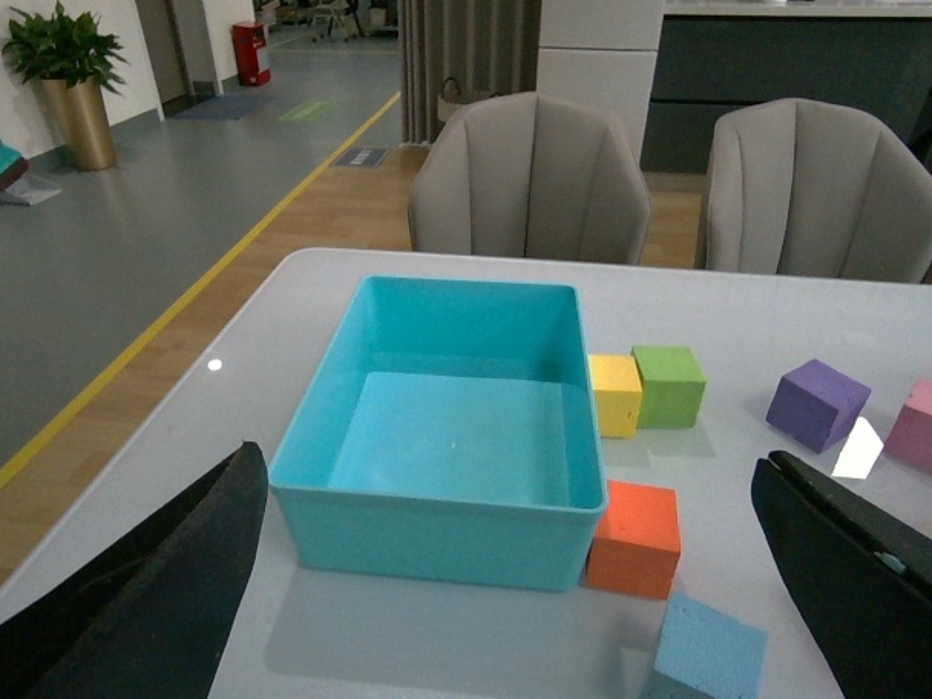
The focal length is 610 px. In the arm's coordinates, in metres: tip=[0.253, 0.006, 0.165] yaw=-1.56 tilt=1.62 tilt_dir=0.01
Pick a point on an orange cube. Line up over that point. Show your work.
Orange cube: pixel (635, 535)
Spot straight below the gripper: below the image
Error right in the image ≈ 0.128 m
Error up in the image ≈ 0.235 m
Image right, in the arm's axes = (cos(yaw), sin(yaw)) = (cos(-1.56), sin(-1.56)) = (0.011, -1.000)
Image up, in the arm's axes = (-sin(yaw), cos(yaw)) = (1.000, 0.011)
Move = error right × image right + error up × image up = 0.128 × (0.011, -1.000) + 0.235 × (1.000, 0.011) = (0.236, -0.125) m
New position = tip + move = (0.253, 0.006) + (0.236, -0.125) = (0.489, -0.119) m
Distance to move = √(0.236² + (-0.125)²) = 0.267 m
Already lined up (within 0.02 m)? 0.267 ≥ 0.02, so no
